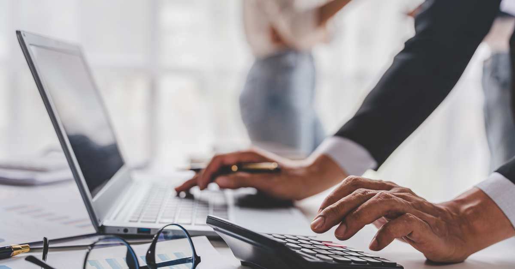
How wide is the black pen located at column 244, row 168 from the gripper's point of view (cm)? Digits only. 1.1
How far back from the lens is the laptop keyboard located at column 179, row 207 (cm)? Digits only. 83.6
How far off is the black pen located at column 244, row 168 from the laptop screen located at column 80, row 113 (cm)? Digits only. 23.1
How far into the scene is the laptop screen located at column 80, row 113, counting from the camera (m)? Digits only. 0.799
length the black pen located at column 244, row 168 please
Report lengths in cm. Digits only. 12.0
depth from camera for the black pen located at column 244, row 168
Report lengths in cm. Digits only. 91.6
